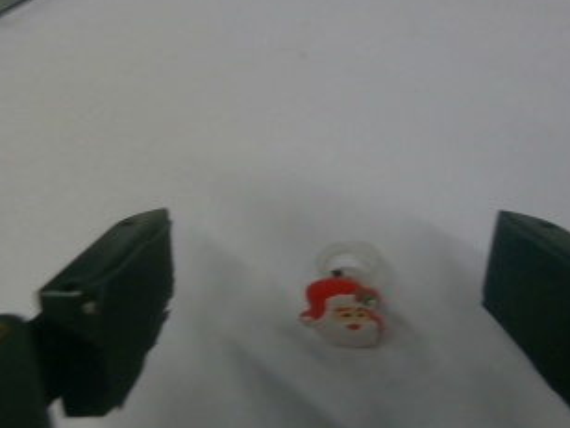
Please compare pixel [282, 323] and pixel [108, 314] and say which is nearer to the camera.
Pixel [108, 314]
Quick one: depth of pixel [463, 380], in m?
Around 0.113 m
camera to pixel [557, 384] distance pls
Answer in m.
Around 0.072 m
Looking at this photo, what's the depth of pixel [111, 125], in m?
Around 0.178 m
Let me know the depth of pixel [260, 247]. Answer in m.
Around 0.140 m
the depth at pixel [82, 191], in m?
Around 0.158 m
